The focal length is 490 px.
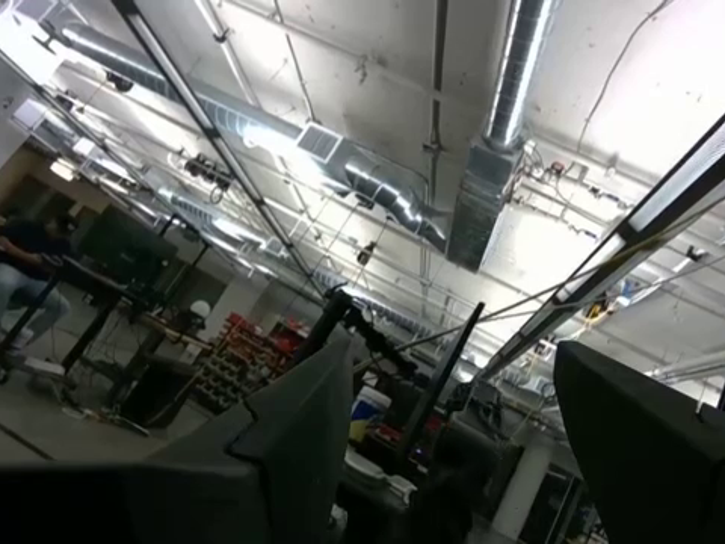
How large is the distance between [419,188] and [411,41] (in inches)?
56.08

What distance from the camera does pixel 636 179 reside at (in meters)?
2.655

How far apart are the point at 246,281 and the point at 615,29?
3.960 metres

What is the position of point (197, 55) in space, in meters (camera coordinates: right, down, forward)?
(-1.277, -1.691, 3.960)

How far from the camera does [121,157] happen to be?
210.28 inches

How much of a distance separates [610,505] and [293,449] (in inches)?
2.13

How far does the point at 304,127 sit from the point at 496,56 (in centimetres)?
182.6

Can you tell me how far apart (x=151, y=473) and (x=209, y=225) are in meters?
5.500

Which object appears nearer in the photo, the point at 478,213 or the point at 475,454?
the point at 475,454

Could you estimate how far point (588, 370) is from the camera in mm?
86

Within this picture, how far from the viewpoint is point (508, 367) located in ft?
15.401

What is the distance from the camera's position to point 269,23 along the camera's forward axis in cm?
316.0

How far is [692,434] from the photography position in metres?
0.060

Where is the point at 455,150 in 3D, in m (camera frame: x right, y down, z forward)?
(0.632, -0.820, 3.264)

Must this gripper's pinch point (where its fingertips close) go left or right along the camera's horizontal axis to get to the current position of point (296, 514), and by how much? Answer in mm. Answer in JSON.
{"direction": "left", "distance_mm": 31}

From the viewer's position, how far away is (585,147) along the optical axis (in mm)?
2685

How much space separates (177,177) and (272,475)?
572.9cm

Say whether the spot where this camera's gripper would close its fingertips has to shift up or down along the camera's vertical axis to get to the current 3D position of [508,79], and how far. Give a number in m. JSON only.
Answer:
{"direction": "up", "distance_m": 0.870}

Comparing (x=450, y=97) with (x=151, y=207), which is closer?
(x=450, y=97)

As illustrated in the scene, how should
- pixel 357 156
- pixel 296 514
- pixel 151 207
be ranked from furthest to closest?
pixel 151 207 → pixel 357 156 → pixel 296 514

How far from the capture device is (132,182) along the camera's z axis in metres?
5.354

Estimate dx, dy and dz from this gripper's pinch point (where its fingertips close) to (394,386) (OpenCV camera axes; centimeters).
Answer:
(9.3, 37.0, 156.2)

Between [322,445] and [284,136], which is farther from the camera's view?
[284,136]

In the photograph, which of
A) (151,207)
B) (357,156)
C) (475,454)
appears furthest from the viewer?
(151,207)

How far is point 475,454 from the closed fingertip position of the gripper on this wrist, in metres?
0.426

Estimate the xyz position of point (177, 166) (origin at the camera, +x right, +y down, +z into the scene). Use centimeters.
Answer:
(-193.0, -110.5, 536.8)

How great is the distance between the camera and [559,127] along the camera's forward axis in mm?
2668
